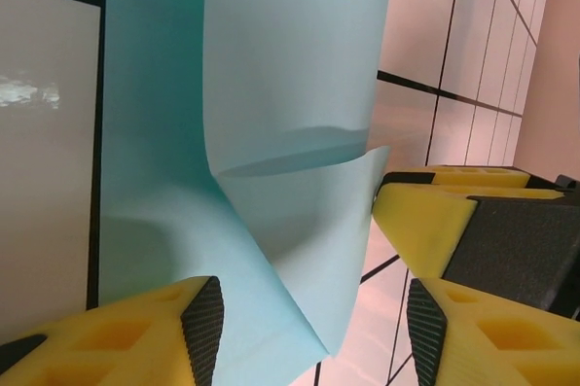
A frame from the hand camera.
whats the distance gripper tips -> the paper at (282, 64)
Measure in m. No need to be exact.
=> Distance is 0.07 m.
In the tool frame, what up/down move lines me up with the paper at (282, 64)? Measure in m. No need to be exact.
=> The gripper should go 0.05 m up.
